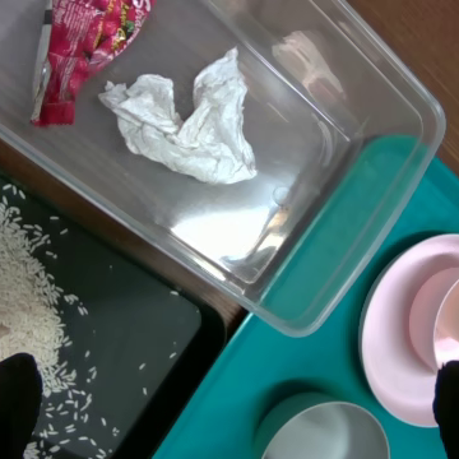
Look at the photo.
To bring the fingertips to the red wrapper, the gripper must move 0.099 m to the left, 0.073 m up and 0.237 m forward.
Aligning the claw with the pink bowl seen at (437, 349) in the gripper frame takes 0.175 m to the right and 0.182 m down.
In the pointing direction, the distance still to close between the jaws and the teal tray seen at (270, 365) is 0.202 m.
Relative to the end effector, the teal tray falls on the right.
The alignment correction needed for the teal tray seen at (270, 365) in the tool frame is 0.027 m to the right and 0.192 m down.
